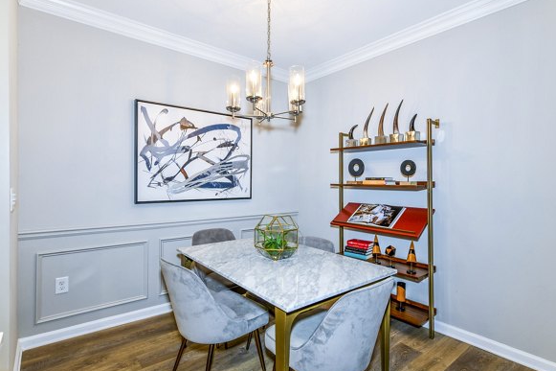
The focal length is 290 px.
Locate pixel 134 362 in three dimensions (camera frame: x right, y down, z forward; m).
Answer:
(-0.99, 1.22, 2.04)

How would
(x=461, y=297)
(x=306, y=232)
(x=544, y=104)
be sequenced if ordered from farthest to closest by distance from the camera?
1. (x=306, y=232)
2. (x=461, y=297)
3. (x=544, y=104)

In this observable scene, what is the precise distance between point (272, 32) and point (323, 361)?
2.56m

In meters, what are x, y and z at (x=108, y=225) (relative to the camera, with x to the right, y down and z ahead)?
(-1.43, 0.34, 2.49)

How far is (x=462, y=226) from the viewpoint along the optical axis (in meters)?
2.35

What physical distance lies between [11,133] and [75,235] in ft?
3.61

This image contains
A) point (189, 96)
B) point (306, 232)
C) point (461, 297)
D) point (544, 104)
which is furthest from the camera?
point (306, 232)

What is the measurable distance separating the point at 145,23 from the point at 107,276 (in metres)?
2.19

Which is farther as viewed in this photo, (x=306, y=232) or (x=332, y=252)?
(x=306, y=232)

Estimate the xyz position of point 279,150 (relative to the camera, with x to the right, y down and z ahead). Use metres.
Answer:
(0.02, -0.42, 3.61)

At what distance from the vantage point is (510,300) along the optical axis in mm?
2110

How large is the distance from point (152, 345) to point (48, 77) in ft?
7.13

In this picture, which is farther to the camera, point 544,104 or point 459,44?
point 459,44

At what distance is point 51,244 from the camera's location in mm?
2265

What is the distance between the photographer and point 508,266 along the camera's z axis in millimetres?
2122

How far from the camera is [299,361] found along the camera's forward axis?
1341 mm

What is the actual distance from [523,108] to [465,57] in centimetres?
60

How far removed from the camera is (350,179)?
315 centimetres

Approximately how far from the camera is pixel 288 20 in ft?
8.07

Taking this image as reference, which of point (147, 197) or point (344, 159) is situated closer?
point (147, 197)

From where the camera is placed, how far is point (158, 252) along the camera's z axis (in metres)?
2.75

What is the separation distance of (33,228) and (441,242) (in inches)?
126

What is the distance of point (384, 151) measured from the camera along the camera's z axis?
9.34 ft
